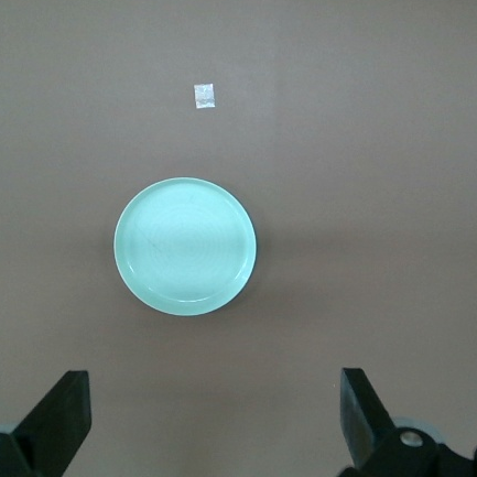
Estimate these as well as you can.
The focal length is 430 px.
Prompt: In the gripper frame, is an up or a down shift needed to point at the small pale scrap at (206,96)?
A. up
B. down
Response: A

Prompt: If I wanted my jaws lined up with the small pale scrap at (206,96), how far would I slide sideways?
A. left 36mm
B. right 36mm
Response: A

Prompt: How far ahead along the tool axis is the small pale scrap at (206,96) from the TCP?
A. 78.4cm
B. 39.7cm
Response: B

